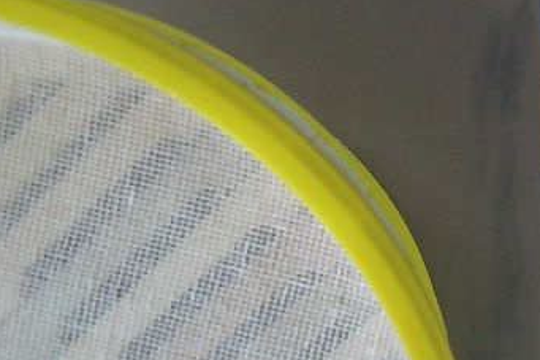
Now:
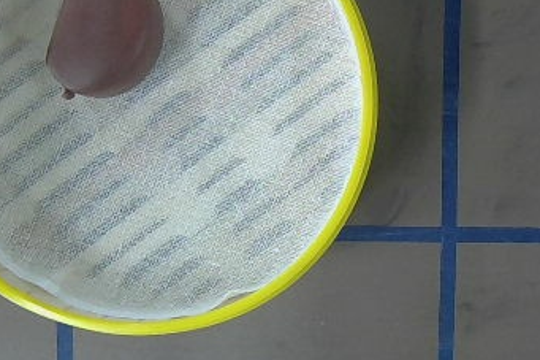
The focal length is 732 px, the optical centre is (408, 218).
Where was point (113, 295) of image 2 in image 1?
out of view
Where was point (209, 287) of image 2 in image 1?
out of view
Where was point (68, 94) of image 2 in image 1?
out of view
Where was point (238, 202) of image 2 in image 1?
out of view
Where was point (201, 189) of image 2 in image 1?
out of view
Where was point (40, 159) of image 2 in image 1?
out of view
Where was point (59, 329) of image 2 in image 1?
out of view
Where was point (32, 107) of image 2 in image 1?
out of view
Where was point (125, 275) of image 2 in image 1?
out of view
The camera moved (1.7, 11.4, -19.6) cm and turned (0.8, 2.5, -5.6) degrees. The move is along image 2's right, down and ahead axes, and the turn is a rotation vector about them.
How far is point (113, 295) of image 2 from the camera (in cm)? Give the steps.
In image 1: out of view, so can't triangulate
Depth by eye ~ 37.3 cm
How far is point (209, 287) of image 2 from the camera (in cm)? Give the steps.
In image 1: out of view, so can't triangulate
Depth by eye ~ 37.6 cm
